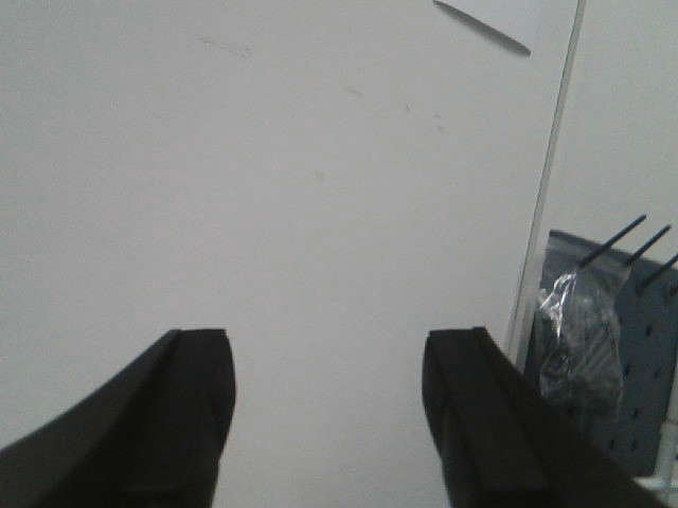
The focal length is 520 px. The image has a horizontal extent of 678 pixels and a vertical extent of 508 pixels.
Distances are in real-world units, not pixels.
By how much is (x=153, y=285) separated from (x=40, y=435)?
1.722 ft

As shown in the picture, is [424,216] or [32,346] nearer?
[32,346]

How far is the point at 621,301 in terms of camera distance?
0.916 meters

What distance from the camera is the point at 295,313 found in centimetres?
66.7

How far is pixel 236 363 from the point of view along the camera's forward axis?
0.633 m

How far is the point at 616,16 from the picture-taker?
925 millimetres

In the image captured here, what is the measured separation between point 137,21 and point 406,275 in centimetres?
46.9

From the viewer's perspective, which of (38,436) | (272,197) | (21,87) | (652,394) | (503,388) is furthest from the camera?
(652,394)

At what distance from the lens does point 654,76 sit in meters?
0.981

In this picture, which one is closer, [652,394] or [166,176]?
[166,176]

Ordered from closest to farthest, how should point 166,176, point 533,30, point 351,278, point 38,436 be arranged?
point 38,436
point 166,176
point 351,278
point 533,30

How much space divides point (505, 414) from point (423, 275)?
68.0 cm

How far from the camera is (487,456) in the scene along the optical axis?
0.083m

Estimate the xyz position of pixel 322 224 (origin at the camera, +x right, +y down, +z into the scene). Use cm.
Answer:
(0.3, -1.2, 68.1)

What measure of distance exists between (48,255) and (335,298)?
1.123ft

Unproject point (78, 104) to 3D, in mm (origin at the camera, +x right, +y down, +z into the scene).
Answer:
(-247, -134, 540)

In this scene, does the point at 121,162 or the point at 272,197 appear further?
the point at 272,197

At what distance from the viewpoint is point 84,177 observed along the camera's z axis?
0.546 metres

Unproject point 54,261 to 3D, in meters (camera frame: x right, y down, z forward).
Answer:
(-0.270, 0.028, 0.536)

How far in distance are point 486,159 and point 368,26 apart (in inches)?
10.83

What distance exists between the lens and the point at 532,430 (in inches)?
3.58

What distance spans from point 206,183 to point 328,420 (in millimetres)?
352

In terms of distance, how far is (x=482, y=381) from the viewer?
105 mm
